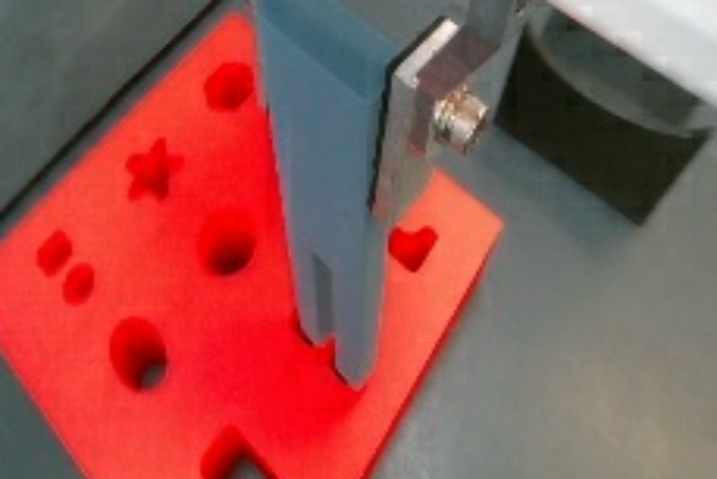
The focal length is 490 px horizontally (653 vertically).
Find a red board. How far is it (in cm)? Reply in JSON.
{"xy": [164, 245], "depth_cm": 29.1}
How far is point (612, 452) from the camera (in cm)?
28.4
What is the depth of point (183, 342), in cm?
26.6
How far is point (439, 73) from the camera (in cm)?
10.6
